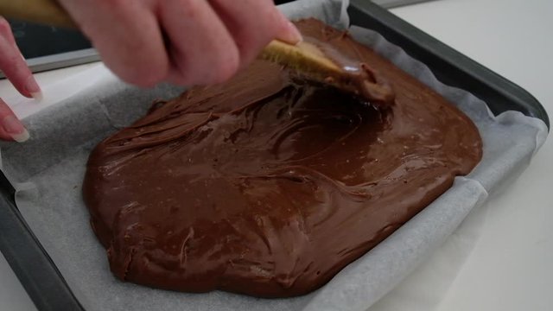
The estimated depth of the melted chocolate at [273, 179] from the camera is 0.507 m.
